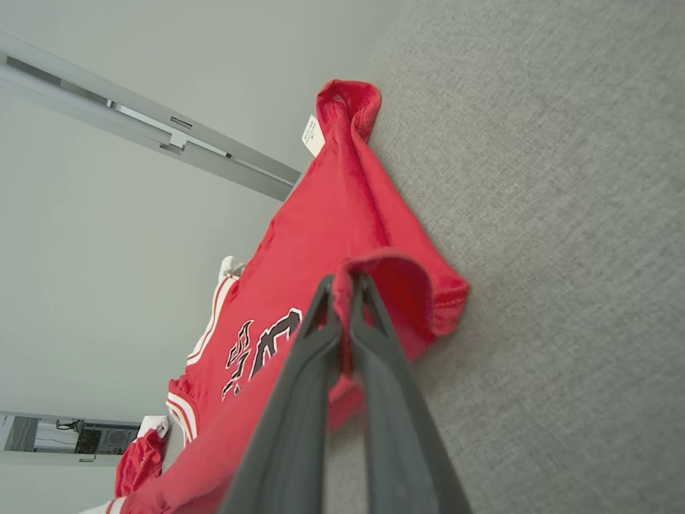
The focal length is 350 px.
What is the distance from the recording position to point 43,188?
613mm

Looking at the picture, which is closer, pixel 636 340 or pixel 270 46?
pixel 636 340

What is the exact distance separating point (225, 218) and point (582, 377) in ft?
2.363

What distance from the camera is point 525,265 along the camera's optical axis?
138 mm

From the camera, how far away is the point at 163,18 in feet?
1.634

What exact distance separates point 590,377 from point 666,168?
0.231 feet

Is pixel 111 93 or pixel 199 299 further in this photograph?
pixel 199 299

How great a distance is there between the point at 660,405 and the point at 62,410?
4.512 feet

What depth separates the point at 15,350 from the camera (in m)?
0.831

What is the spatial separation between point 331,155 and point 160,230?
1.903ft

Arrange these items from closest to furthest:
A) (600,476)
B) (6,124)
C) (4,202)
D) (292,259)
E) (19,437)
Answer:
(600,476), (292,259), (6,124), (4,202), (19,437)

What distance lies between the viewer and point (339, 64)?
1.957 ft

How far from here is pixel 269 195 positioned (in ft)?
2.406

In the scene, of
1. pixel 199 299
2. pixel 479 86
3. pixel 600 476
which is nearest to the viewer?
pixel 600 476

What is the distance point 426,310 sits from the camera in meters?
0.142

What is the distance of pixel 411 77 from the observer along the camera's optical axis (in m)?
0.247

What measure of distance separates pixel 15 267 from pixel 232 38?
0.645 m

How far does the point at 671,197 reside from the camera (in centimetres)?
10.7

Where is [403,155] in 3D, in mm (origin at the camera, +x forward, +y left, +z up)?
(222, -38, 63)

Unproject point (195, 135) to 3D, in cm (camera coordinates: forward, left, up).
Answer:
(62.2, 26.4, 21.9)

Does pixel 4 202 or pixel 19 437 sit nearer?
pixel 4 202

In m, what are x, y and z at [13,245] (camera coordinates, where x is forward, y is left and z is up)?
(0.665, 0.659, 0.022)

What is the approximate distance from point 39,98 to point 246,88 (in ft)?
1.064
